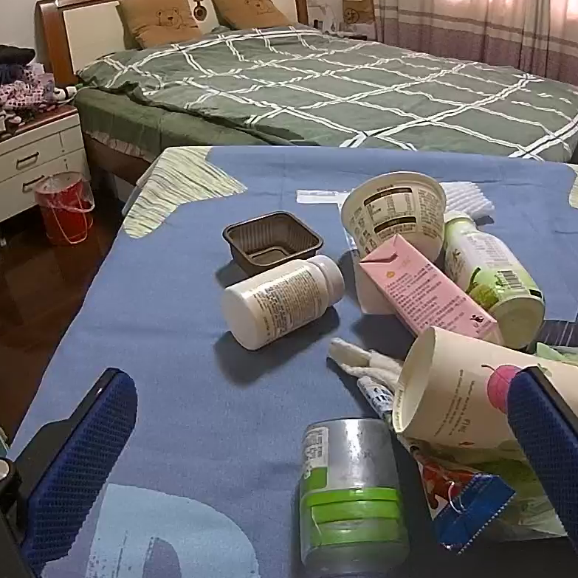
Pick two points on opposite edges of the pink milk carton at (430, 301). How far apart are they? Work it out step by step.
Actual size: about 4.1 cm
Edge pixels: (407, 327), (450, 280)
Size in pixels = sqrt((450 - 407)^2 + (327 - 280)^2) = 64 px
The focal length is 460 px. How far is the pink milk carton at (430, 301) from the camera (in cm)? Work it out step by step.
Distance from the camera = focal length * actual size / size in pixels = 460 * 4.1 / 64 = 29.5 cm
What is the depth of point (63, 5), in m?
1.781
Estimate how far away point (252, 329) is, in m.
0.299
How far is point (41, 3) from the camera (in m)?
1.699
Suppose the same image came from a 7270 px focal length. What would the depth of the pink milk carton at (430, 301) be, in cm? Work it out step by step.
Distance from the camera = focal length * actual size / size in pixels = 7270 * 4.1 / 64 = 465.7 cm
